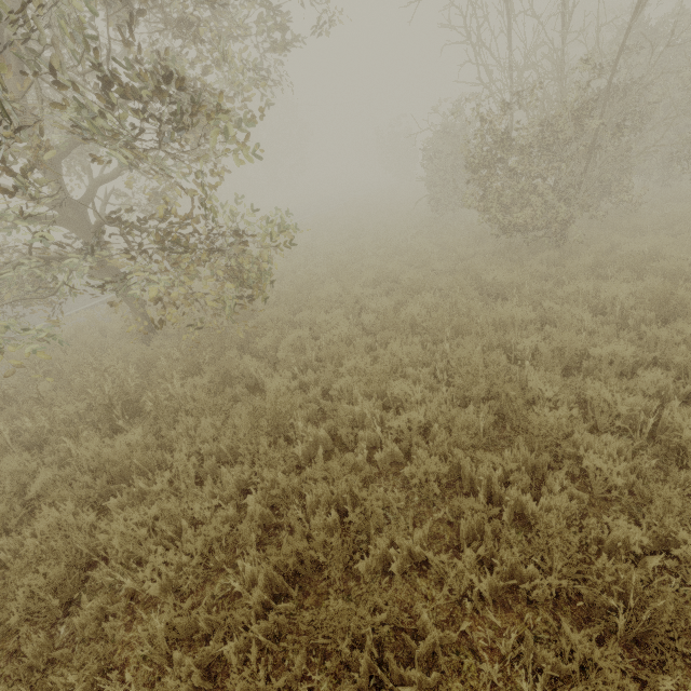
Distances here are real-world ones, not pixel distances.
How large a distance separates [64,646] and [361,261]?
1088cm

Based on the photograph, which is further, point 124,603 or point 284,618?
point 124,603

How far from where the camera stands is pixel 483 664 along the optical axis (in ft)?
8.00

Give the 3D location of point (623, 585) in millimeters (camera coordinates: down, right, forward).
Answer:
(1816, 2101, 2611)

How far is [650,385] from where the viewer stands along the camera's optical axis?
4285 millimetres

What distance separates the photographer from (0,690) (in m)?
2.79

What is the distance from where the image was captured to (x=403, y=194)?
27672 millimetres

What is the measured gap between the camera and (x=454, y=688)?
8.08 feet

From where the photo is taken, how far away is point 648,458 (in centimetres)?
379

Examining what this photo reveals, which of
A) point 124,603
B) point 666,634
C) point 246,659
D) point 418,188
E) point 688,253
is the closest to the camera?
point 666,634

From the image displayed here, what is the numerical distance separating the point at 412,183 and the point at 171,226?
1292 inches

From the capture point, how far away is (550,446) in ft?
12.9

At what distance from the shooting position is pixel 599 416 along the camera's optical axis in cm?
418

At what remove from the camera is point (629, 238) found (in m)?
8.92

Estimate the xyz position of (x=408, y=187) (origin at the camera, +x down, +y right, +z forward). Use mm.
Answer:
(-14006, 5593, 30594)

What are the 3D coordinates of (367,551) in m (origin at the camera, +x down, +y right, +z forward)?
(2.04, 0.22, 3.43)

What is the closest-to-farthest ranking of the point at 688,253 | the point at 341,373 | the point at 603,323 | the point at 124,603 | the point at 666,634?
1. the point at 666,634
2. the point at 124,603
3. the point at 341,373
4. the point at 603,323
5. the point at 688,253

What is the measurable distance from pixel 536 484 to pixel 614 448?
0.87 metres

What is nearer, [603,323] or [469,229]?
[603,323]

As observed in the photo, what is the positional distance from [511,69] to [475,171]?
285 centimetres

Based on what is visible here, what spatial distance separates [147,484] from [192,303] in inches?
115

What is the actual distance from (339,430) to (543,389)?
106 inches

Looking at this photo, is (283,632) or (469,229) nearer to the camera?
(283,632)
